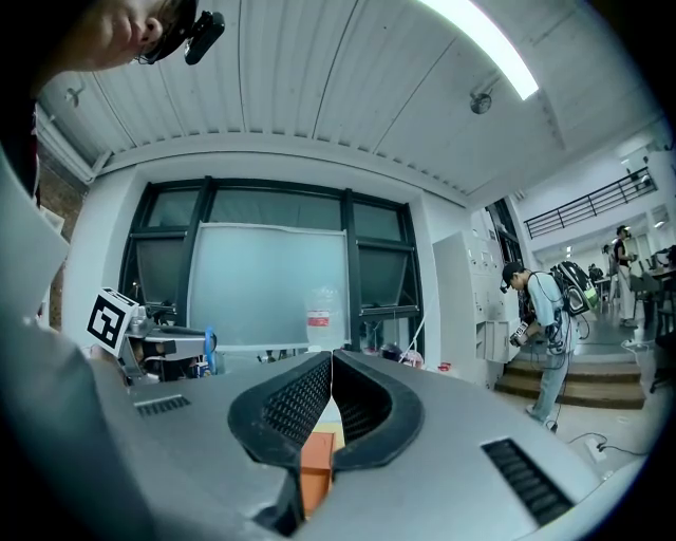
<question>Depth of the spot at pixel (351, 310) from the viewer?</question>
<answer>The spot at pixel (351, 310) lies at roughly 1.54 meters from the camera.</answer>
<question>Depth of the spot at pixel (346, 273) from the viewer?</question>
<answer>The spot at pixel (346, 273) lies at roughly 1.67 meters from the camera.</answer>
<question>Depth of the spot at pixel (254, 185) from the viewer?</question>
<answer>The spot at pixel (254, 185) lies at roughly 1.53 meters from the camera.</answer>
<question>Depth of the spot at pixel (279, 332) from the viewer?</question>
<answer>The spot at pixel (279, 332) lies at roughly 1.39 meters from the camera.</answer>
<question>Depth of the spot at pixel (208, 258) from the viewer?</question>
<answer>The spot at pixel (208, 258) lies at roughly 1.29 meters from the camera.</answer>
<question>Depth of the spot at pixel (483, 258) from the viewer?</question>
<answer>The spot at pixel (483, 258) lies at roughly 1.32 meters from the camera.</answer>
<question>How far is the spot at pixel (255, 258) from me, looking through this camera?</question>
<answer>The camera sees the spot at pixel (255, 258) at a depth of 1.43 meters.</answer>
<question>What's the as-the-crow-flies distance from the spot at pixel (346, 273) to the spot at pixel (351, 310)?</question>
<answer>Straight-line distance, the spot at pixel (346, 273) to the spot at pixel (351, 310): 0.39 meters.</answer>
